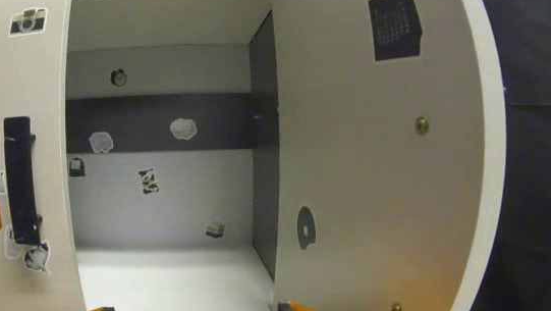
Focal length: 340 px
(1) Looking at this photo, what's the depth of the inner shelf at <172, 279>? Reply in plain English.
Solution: From the lens, the inner shelf at <172, 279> is about 45.4 centimeters away.
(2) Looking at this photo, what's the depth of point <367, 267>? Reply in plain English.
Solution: From the lens, point <367, 267> is about 17.2 centimeters away.
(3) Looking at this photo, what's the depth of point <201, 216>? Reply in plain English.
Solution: From the lens, point <201, 216> is about 62.3 centimeters away.
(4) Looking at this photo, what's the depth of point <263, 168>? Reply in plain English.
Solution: From the lens, point <263, 168> is about 54.2 centimeters away.
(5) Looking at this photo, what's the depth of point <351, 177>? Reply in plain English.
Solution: From the lens, point <351, 177> is about 19.9 centimeters away.
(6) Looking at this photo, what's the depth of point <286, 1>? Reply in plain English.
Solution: From the lens, point <286, 1> is about 29.4 centimeters away.
